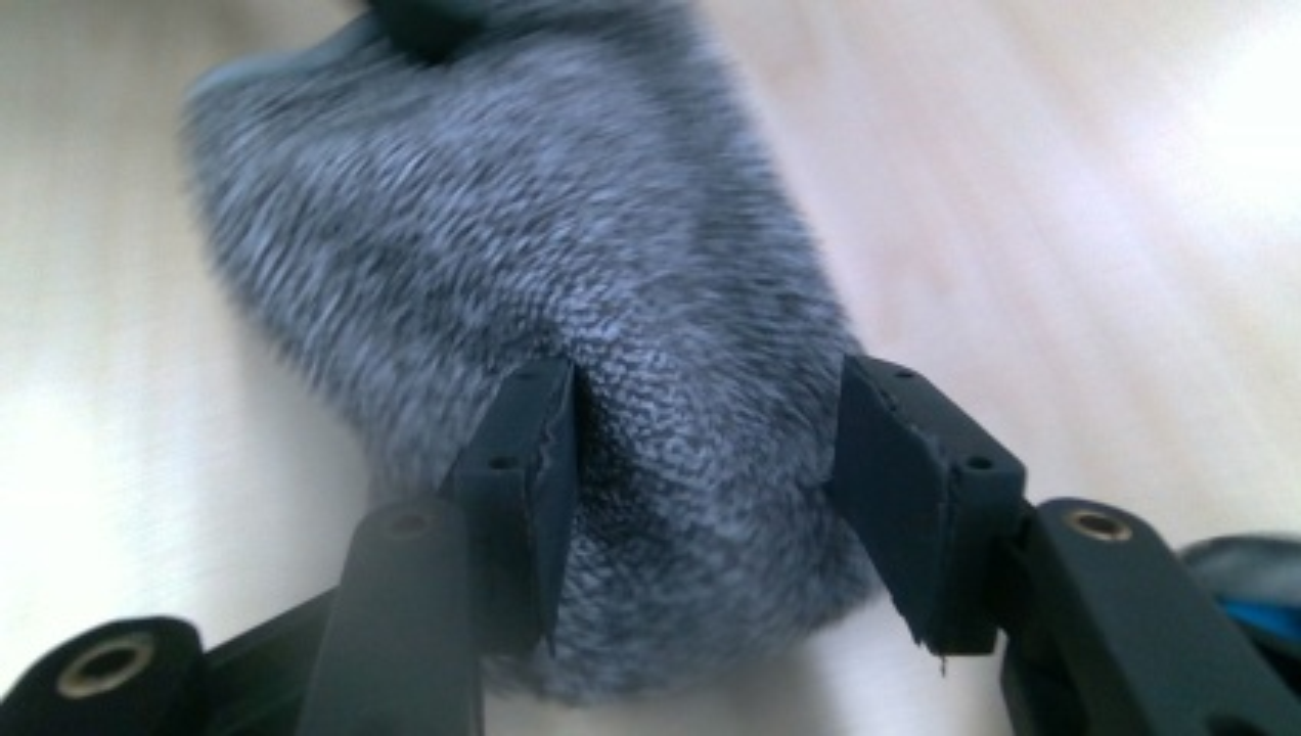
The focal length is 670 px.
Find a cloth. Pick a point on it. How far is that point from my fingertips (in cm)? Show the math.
Where the fingertips would meet: at (702, 406), depth ≈ 11.2 cm
Cloth: at (538, 216), depth ≈ 9.8 cm
Forward = object depth − fingertip depth = 9.8 − 11.2 = -1.4 cm
Right of the fingertips ≈ -2.5 cm
Down from the fingertips ≈ -2.9 cm
Total distance = √(forward² + right² + down²) = √((-1.4)² + (-2.5)² + (-2.9)²) = 4.1 cm
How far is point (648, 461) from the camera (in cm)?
8.7
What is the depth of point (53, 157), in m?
0.15
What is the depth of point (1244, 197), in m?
0.18
